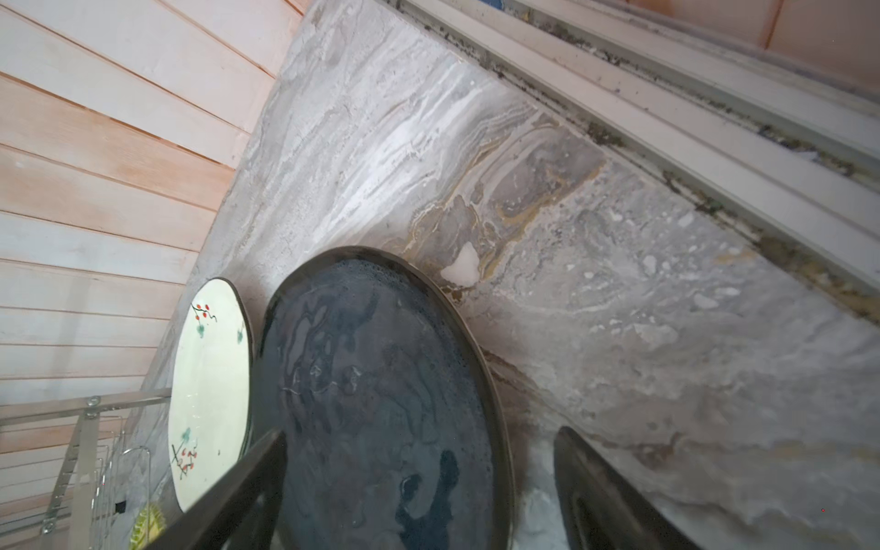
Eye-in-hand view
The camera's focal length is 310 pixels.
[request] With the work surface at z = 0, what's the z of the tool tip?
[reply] 4.7 centimetres
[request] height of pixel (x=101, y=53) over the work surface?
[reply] 12.4 centimetres
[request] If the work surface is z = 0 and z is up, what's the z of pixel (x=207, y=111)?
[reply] 3.9 centimetres
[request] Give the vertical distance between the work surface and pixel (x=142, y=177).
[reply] 7.3 centimetres
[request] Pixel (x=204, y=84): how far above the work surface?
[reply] 4.9 centimetres
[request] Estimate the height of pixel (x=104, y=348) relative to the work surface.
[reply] 5.5 centimetres
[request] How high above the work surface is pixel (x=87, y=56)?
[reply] 13.2 centimetres
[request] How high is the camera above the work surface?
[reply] 12.6 centimetres
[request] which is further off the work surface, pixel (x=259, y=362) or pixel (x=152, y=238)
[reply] Pixel (x=152, y=238)
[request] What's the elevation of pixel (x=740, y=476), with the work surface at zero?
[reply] 0.0 centimetres
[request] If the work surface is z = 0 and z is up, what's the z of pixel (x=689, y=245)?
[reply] 0.0 centimetres
